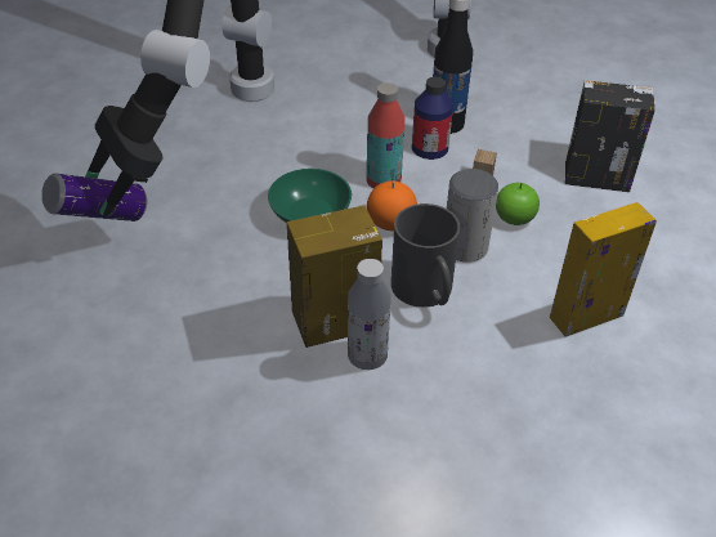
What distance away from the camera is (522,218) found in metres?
1.247

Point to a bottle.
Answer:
(432,120)

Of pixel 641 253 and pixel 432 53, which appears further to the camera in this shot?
pixel 432 53

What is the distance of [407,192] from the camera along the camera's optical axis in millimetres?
1234

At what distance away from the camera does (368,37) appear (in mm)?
1650

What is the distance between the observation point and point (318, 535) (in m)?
0.927

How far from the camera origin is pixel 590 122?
1.262m

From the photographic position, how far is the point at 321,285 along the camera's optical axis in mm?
1037

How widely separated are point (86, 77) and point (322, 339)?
2.476ft

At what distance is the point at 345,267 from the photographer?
1.029 metres

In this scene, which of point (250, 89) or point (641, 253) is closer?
point (641, 253)

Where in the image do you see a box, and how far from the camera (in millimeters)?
[600,268], 1052 millimeters

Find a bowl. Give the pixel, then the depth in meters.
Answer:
(308, 193), 1.314 meters

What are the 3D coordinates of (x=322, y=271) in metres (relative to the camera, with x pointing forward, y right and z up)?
(1.021, -0.042, -0.003)

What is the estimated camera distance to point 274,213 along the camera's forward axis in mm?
1247

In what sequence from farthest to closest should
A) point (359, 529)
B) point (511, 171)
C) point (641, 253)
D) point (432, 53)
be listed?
point (432, 53) → point (511, 171) → point (641, 253) → point (359, 529)

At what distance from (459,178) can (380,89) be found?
18.2 centimetres

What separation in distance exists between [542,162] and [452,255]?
0.355 meters

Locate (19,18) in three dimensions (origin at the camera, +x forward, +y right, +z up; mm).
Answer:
(1687, -662, 489)

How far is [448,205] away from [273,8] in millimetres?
759
